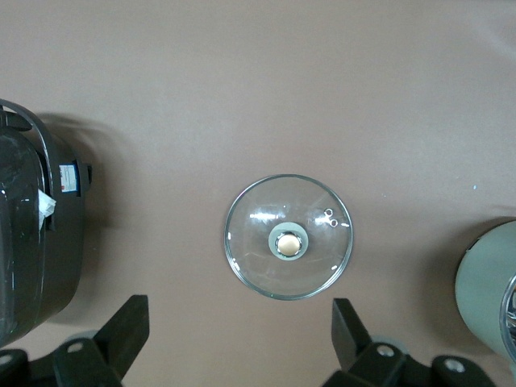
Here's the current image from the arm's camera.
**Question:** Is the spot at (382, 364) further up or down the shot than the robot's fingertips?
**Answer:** Down

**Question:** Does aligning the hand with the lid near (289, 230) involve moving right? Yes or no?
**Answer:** Yes

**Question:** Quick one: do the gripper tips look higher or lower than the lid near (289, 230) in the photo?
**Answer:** Lower

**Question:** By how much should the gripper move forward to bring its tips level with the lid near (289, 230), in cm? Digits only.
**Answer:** 38.0

